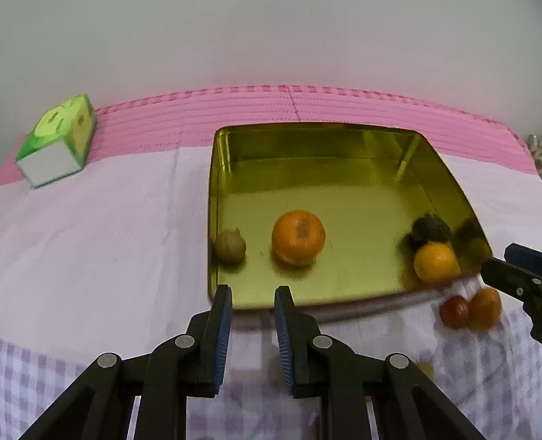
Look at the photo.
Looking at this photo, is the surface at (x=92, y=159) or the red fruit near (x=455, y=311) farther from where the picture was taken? The surface at (x=92, y=159)
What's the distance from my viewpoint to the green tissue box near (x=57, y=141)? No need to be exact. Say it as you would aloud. Twenty-two centimetres
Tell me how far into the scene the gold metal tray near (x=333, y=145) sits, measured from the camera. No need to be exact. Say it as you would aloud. Twenty-six centimetres
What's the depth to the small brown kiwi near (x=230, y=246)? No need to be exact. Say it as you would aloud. Eighteen centimetres
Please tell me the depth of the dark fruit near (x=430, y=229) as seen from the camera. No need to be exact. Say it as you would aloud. Nineteen centimetres
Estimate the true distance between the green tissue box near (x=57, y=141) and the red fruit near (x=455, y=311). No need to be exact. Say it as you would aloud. Forty-five centimetres
